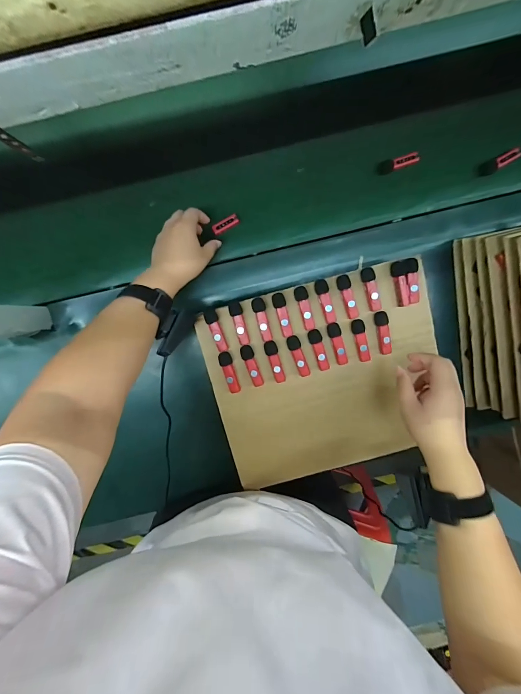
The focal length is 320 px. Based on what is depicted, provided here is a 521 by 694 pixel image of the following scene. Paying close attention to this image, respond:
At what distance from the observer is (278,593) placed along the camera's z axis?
245 millimetres

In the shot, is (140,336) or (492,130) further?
(492,130)

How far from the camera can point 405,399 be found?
395 millimetres

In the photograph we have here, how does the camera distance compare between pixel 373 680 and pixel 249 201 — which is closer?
pixel 373 680

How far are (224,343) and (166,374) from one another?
6.36 inches

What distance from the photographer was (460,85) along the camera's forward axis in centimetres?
65.8

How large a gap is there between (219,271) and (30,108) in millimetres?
420

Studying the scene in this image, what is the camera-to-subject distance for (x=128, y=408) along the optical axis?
57.9cm

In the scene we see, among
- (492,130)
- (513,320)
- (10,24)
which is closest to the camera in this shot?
(10,24)

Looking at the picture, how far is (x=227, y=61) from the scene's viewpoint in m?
0.125

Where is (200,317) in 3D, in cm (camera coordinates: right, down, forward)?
(-8.8, -4.3, 46.4)

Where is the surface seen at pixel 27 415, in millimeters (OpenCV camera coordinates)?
(-193, 57, 263)

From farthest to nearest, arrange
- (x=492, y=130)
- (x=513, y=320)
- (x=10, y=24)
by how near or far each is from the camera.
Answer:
1. (x=492, y=130)
2. (x=513, y=320)
3. (x=10, y=24)

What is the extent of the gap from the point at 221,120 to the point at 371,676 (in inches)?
28.54

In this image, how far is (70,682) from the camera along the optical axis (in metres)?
0.154

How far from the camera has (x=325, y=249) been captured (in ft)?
1.729

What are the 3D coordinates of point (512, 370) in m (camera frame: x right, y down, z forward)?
(0.392, 0.036, 0.494)

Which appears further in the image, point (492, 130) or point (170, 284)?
point (492, 130)

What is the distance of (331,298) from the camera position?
18.67 inches

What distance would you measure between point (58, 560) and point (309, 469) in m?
0.403

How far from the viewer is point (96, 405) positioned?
0.296m

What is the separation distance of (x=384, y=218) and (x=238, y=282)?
27.3cm

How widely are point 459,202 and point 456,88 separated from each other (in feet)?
1.103
